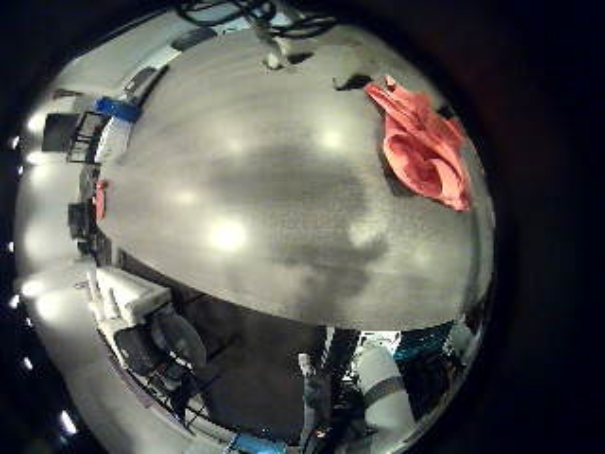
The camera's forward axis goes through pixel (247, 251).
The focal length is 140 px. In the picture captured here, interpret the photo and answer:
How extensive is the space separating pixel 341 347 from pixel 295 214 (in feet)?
1.90

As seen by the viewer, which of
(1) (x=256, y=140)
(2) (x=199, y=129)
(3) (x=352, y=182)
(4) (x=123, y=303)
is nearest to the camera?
(3) (x=352, y=182)

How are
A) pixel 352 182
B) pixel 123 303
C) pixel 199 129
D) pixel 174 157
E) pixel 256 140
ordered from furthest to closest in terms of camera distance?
pixel 123 303 > pixel 174 157 > pixel 199 129 > pixel 256 140 > pixel 352 182

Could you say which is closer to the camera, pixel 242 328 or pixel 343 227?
pixel 343 227

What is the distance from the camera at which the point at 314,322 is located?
203 millimetres

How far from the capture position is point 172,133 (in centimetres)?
26.8

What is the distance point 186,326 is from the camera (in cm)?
84.1

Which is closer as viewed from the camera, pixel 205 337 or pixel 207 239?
pixel 207 239

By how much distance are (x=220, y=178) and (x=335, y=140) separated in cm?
20.1

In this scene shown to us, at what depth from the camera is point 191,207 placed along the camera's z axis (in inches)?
10.47

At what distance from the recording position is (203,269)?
0.28 meters

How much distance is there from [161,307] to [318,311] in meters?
1.22

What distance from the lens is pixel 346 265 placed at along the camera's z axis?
0.578 ft

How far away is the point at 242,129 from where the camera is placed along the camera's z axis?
204 mm

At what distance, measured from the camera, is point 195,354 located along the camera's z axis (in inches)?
34.24

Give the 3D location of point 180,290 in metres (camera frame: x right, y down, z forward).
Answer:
(-0.685, 0.402, 1.370)

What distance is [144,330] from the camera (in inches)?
34.39

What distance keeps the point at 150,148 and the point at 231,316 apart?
129.2 cm

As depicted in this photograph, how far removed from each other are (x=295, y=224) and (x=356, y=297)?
0.15m

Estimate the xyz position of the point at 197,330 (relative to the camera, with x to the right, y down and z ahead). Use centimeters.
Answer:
(-55.2, 89.2, 143.7)

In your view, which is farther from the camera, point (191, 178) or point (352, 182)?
point (191, 178)

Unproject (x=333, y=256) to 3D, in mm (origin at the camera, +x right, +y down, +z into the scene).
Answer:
(125, 6, 183)

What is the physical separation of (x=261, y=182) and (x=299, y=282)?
16.7cm
